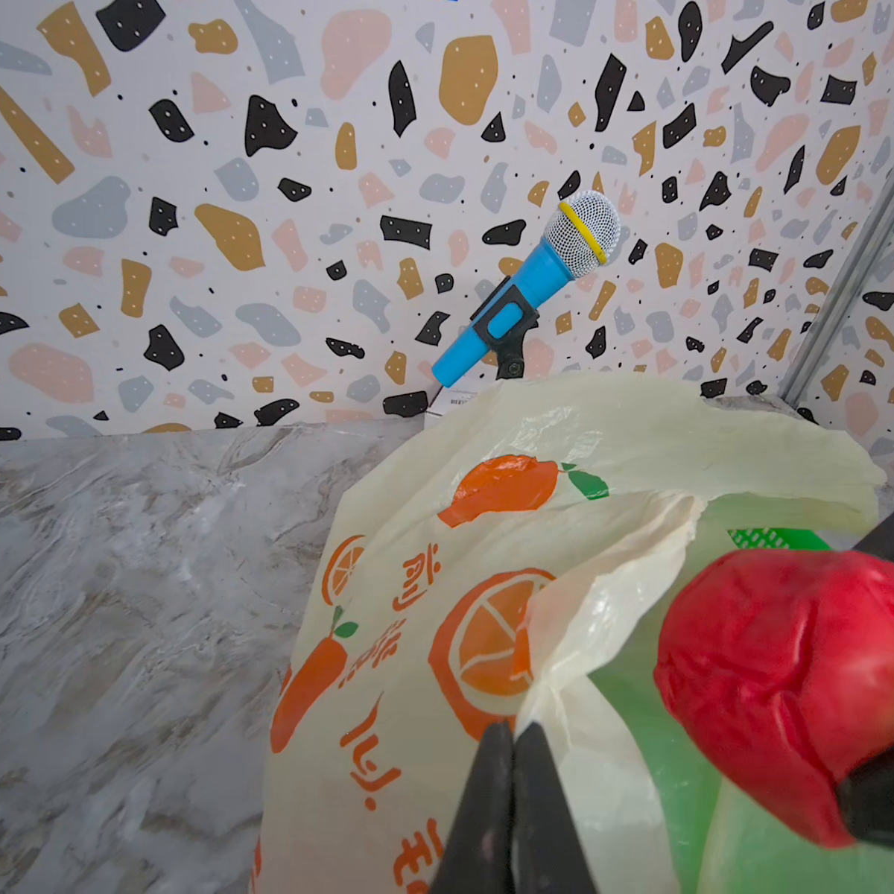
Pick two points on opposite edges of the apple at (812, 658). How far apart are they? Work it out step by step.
Actual size: about 6.5 cm
Opposite edges: (724, 774), (887, 562)
Size in pixels = sqrt((887 - 724)^2 + (774 - 562)^2) = 267 px
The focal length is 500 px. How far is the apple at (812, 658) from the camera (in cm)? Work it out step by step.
Depth = focal length * actual size / size in pixels = 500 * 6.5 / 267 = 12.2 cm
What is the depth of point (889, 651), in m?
0.113
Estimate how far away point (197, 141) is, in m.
0.410
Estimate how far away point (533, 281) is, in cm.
37.5
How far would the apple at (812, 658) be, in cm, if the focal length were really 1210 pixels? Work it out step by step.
Depth = focal length * actual size / size in pixels = 1210 * 6.5 / 267 = 29.5 cm
